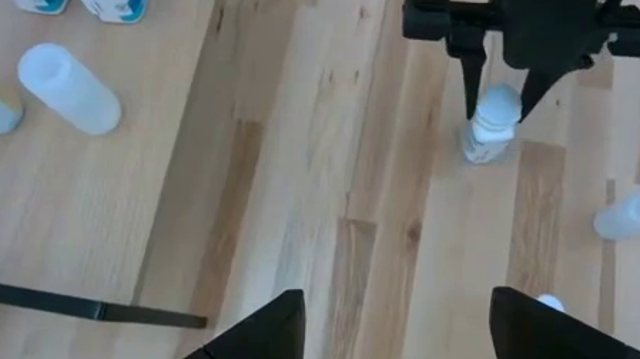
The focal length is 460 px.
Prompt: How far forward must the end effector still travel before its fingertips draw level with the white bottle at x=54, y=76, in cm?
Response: Looks like 18.2 cm.

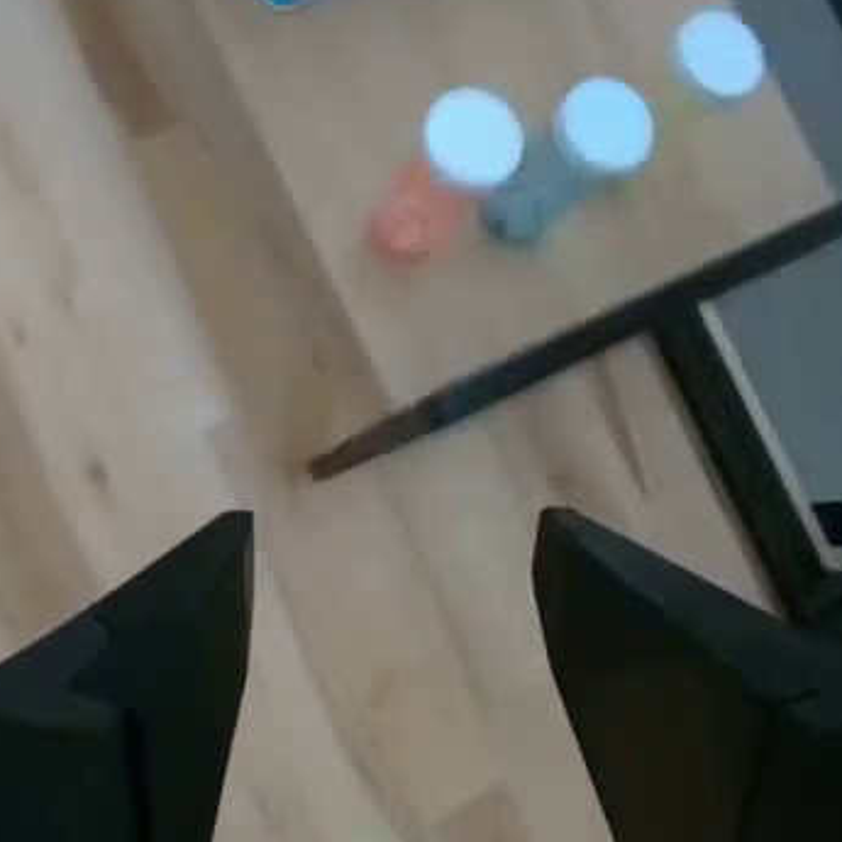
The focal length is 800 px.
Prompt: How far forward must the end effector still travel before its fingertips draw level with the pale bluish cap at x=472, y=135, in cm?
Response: Looks like 11.9 cm.

